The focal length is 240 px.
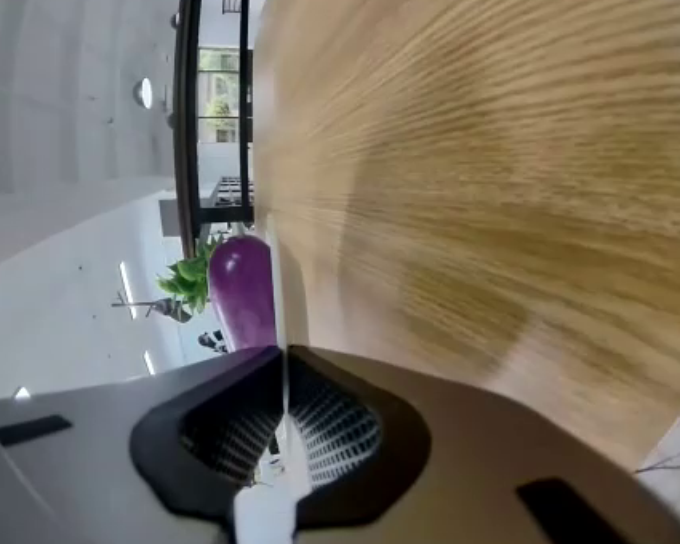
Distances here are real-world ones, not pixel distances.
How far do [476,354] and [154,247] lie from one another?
18.653 ft

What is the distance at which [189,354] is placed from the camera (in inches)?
220.60

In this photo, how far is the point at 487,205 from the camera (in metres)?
0.078

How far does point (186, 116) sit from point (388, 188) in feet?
2.507

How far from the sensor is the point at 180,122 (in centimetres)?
53.6

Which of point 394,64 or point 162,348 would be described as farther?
point 162,348

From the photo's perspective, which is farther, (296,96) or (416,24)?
(296,96)

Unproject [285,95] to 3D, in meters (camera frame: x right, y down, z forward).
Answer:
(-0.065, -0.239, 0.269)

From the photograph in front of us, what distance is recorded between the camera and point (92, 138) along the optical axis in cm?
229.4

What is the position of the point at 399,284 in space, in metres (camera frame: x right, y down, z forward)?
(0.031, 0.006, 0.128)

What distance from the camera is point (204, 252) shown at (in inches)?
20.69

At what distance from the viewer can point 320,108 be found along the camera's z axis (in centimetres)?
18.0

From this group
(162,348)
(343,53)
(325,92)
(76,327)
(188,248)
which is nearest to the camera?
(343,53)

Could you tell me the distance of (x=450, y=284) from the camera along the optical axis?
9.9 cm

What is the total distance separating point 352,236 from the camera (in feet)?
0.542

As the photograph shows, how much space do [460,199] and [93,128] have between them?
517.4 cm

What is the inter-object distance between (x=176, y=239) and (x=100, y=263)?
5.500 ft

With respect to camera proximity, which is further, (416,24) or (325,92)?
(325,92)

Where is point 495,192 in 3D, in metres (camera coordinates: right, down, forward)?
(0.052, -0.024, 0.074)

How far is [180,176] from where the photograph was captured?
0.605 meters

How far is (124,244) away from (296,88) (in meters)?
5.787

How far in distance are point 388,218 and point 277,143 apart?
0.297 meters

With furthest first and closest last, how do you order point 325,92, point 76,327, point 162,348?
point 162,348, point 76,327, point 325,92
